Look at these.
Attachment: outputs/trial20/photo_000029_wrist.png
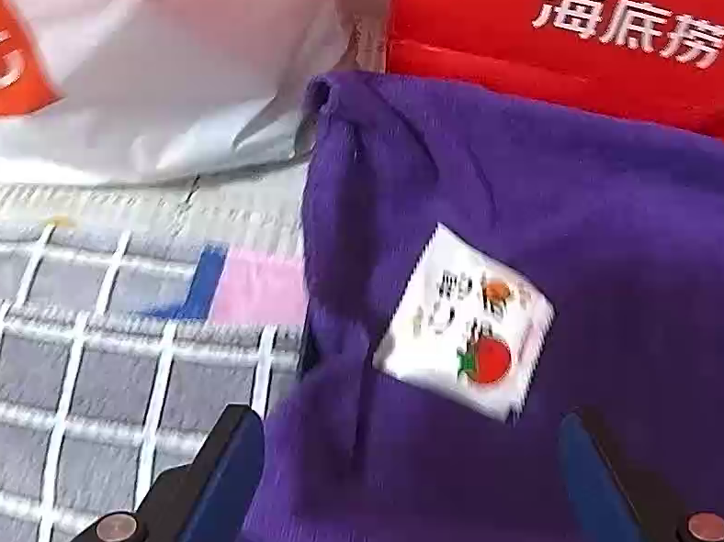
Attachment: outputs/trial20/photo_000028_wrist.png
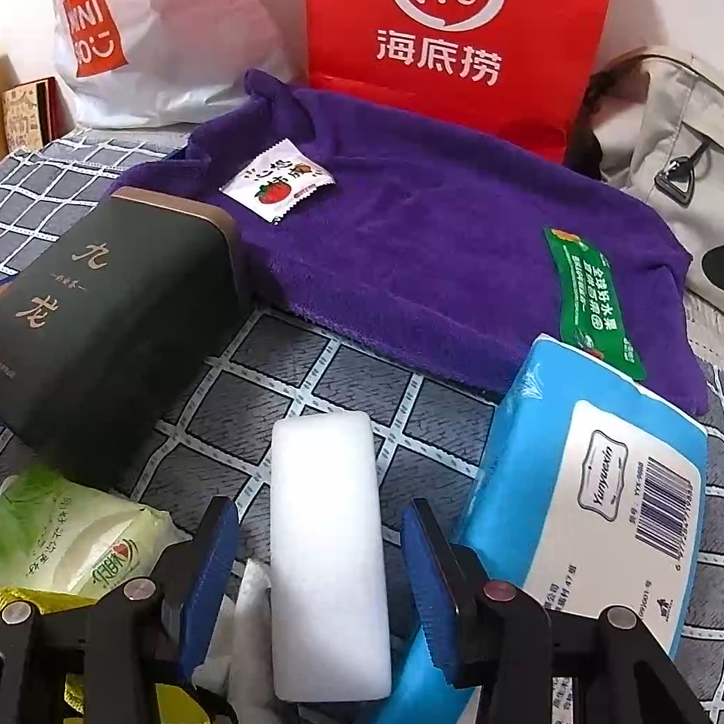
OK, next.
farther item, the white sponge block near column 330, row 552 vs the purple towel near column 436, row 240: purple towel
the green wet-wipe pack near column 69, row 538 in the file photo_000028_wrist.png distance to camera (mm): 112
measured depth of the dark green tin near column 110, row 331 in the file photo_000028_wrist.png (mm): 132
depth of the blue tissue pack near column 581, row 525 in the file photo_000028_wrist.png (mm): 101
